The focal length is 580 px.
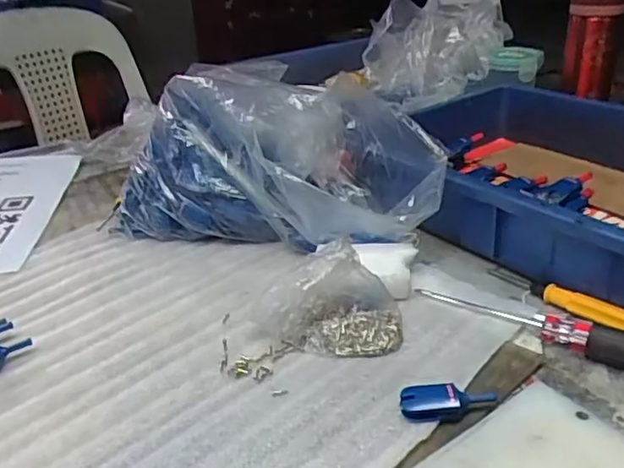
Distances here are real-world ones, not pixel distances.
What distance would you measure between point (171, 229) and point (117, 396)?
219mm

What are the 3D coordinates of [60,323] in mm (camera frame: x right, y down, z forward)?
(-200, 72, 464)

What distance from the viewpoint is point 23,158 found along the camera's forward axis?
768 millimetres

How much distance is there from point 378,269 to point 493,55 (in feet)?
1.50

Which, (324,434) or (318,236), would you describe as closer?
(324,434)

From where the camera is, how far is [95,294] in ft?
1.65

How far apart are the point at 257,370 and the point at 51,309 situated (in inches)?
7.71

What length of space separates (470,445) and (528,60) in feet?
2.01

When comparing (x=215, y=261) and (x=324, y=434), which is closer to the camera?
(x=324, y=434)

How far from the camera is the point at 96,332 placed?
0.45 meters

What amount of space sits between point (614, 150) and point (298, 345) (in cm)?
61.0

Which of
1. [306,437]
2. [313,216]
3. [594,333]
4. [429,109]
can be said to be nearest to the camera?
[306,437]

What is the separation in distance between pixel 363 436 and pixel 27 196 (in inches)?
20.54

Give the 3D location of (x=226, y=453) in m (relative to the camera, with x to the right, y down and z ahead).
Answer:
(-0.050, 0.128, 0.342)

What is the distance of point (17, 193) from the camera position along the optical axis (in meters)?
0.69

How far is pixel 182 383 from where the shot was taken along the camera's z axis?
1.292ft

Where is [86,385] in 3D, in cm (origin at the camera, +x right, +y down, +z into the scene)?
(-15.4, 10.4, 39.8)

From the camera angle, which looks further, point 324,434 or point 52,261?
point 52,261

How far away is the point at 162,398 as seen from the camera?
15.15 inches

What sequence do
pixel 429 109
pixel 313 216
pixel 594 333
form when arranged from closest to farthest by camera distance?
pixel 594 333 → pixel 313 216 → pixel 429 109

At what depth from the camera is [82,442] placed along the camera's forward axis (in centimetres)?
35.2

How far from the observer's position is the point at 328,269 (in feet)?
1.37

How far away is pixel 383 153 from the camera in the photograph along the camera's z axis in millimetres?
561
